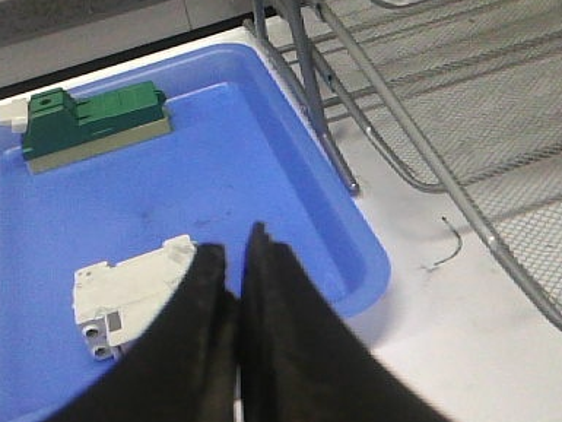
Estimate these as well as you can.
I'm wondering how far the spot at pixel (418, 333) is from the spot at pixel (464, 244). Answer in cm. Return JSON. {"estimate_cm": 7}
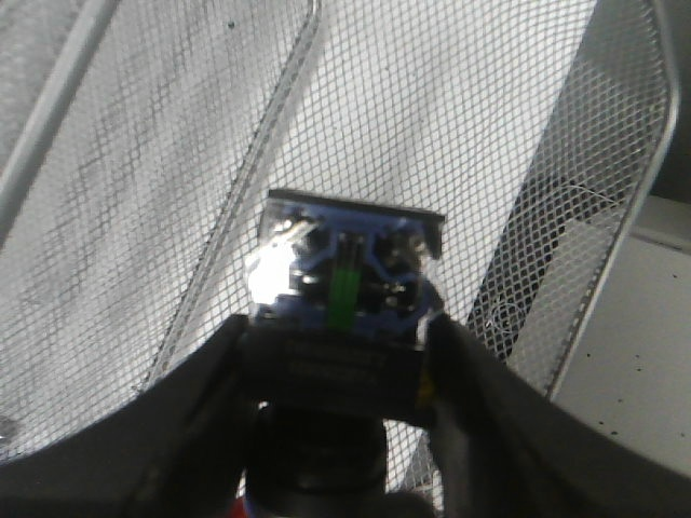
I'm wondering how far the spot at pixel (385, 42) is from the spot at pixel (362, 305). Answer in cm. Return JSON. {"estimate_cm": 21}
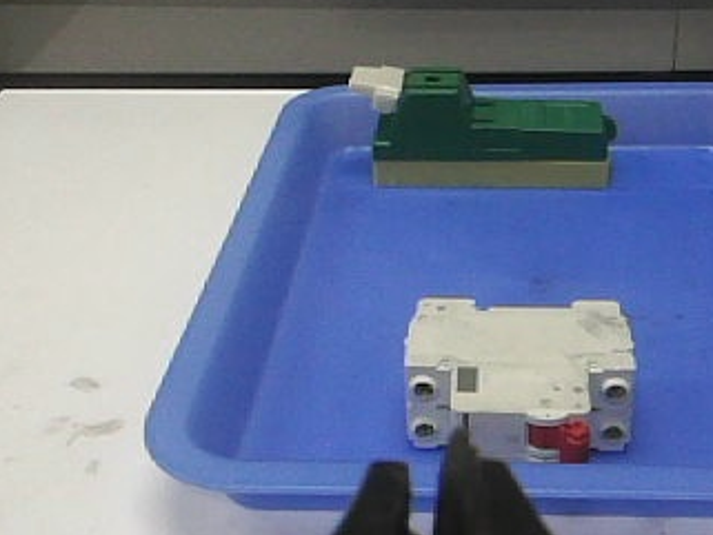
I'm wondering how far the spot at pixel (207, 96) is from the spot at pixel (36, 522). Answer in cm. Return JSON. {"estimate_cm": 36}
